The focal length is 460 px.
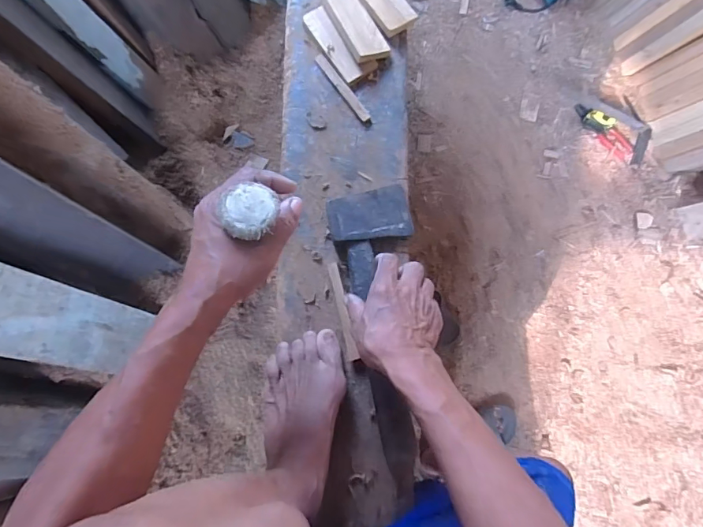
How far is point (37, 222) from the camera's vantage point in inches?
27.56

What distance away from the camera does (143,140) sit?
3.466ft

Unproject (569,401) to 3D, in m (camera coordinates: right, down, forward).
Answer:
(0.546, 0.342, 1.187)

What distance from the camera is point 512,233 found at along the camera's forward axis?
1230mm

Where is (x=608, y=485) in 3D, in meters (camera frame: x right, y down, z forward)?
(0.625, 0.536, 1.165)

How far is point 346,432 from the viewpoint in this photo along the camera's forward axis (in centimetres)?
59.4

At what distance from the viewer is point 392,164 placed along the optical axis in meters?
0.636

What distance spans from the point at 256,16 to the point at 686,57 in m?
1.116

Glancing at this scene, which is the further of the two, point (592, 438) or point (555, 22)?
point (555, 22)

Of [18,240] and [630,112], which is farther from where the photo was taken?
[630,112]

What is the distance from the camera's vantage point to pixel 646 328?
3.902 ft

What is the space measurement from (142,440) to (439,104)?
1.174 metres

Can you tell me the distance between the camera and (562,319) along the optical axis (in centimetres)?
120.0

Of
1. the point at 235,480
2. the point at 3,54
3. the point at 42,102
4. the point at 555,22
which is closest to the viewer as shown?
the point at 235,480

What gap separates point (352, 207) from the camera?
0.594 meters

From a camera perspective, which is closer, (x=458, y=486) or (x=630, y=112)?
(x=458, y=486)

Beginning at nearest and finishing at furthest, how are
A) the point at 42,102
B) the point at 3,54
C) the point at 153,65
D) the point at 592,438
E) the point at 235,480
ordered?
the point at 235,480 < the point at 42,102 < the point at 3,54 < the point at 153,65 < the point at 592,438

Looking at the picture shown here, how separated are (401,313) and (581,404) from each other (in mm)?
913

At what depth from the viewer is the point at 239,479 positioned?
36.4 centimetres

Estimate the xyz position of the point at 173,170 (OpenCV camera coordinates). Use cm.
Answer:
(-42.6, -22.5, 107.5)

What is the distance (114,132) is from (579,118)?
1185 mm

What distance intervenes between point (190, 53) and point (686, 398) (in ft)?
4.903

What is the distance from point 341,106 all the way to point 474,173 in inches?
28.02
